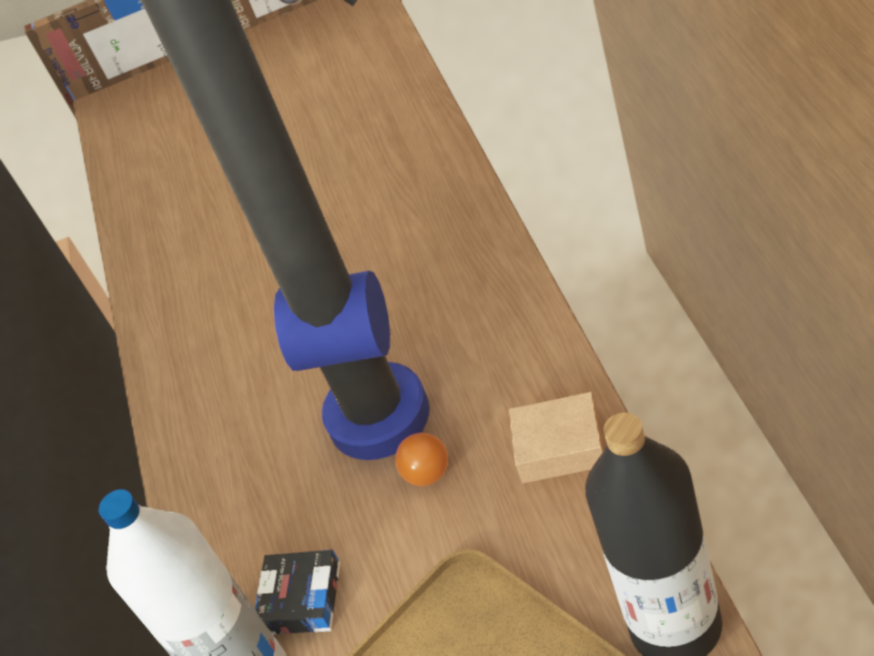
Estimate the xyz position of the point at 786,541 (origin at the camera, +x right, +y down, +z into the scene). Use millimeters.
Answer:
(585, 358, 2259)

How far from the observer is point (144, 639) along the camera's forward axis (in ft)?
6.182

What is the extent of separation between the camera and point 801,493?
2.311m

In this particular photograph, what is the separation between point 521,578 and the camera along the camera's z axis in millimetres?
1352

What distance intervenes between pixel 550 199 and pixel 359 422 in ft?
5.113

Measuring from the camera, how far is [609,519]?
108.8 cm

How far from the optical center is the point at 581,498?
4.579 feet

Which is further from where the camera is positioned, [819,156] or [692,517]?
[819,156]

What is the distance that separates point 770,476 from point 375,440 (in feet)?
3.603

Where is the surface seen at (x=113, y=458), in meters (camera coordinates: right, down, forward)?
(-0.509, 0.206, 2.122)

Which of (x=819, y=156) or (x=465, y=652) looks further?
(x=819, y=156)

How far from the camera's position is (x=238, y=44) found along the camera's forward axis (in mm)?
1155

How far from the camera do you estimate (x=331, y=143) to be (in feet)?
6.231

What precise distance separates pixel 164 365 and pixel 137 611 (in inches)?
21.25

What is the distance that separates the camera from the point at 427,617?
134.7 cm

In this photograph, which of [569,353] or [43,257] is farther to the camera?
[43,257]

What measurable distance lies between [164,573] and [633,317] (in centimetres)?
165.3
